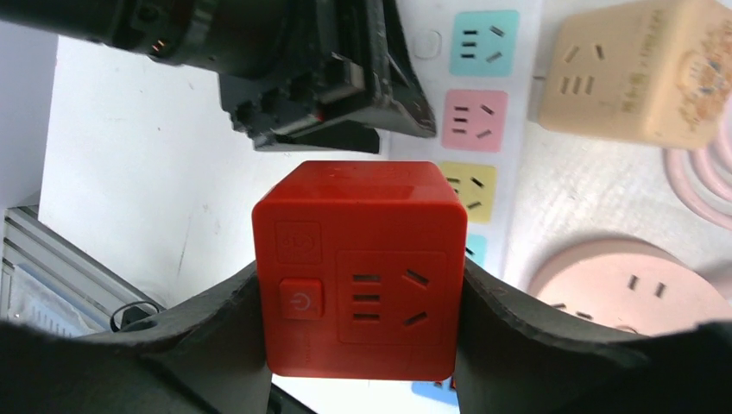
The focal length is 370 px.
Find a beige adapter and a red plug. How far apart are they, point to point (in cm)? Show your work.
Beige adapter: pixel (639, 85), depth ≈ 14.8 cm
Red plug: pixel (362, 222), depth ≈ 9.8 cm
Offset in the image plane ≈ 12.1 cm
Depth offset = 14.8 − 9.8 = 5.0 cm
Distance = √(offset in the image plane² + depth offset²) = √(12.1² + 5.0²) = 13.1 cm
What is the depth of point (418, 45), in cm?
21.6
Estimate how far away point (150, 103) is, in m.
0.33
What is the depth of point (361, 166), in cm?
13.7
